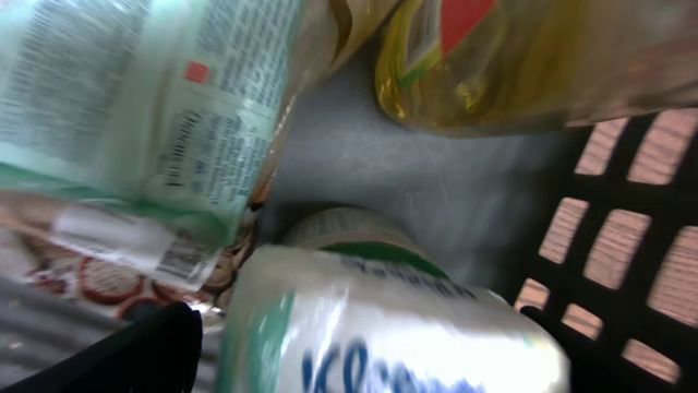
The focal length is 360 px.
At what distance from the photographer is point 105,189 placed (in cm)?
8.7

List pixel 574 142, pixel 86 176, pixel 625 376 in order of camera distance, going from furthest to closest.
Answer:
pixel 574 142
pixel 86 176
pixel 625 376

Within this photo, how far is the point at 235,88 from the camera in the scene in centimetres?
9.3

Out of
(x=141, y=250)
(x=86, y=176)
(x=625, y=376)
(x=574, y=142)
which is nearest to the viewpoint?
(x=625, y=376)

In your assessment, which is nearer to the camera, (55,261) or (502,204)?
(55,261)

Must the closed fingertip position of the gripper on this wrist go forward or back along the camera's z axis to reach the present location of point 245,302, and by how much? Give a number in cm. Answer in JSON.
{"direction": "back", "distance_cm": 4.0}

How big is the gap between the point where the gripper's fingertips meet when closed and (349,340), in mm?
49

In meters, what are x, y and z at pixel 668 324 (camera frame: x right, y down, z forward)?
(0.088, 0.035, 0.097)

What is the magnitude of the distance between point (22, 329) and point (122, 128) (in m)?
0.13

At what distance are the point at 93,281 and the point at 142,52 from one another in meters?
0.09

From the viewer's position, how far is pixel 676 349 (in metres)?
0.09

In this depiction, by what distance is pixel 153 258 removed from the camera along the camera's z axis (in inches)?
4.70

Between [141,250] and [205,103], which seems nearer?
[205,103]

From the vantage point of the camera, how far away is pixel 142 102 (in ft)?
0.28

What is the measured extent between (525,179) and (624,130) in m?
0.04

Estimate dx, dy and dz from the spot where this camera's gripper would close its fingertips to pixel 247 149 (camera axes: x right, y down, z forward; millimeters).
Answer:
(-27, -47, 2)

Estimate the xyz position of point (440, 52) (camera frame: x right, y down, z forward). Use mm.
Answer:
(22, -35, 86)

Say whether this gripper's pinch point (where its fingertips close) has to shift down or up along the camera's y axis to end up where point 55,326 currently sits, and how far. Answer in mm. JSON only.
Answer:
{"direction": "down", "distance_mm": 22}

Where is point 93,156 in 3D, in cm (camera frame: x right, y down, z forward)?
(-6.1, -1.0, 8.4)

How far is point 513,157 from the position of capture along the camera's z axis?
0.520ft

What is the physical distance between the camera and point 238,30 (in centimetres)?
9.3

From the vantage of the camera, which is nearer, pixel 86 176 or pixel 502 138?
pixel 86 176

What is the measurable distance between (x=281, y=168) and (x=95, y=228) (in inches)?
2.68

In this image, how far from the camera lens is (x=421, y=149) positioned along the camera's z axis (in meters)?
0.15

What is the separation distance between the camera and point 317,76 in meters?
0.14

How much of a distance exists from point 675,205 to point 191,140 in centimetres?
14.0
